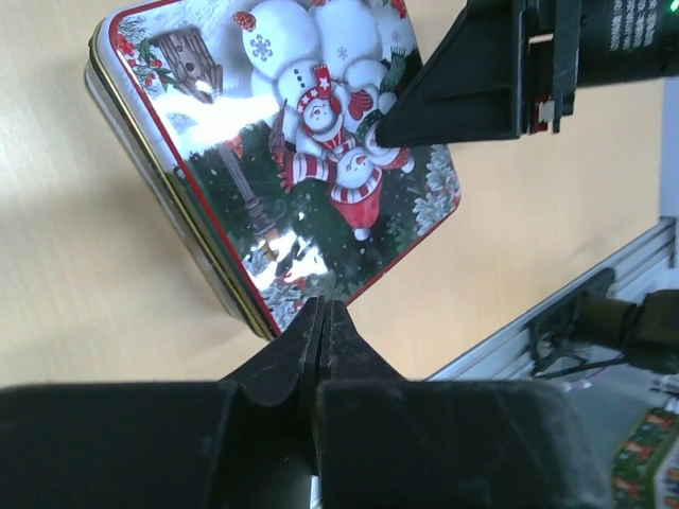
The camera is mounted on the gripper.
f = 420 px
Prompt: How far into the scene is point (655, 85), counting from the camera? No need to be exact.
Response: 58 cm

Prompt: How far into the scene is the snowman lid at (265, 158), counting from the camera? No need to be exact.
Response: 19 cm

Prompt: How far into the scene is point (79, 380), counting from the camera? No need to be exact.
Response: 22 cm

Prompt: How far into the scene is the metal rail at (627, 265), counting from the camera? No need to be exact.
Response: 61 cm

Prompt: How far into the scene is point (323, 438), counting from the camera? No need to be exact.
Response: 3 cm

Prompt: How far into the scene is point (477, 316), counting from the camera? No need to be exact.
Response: 42 cm

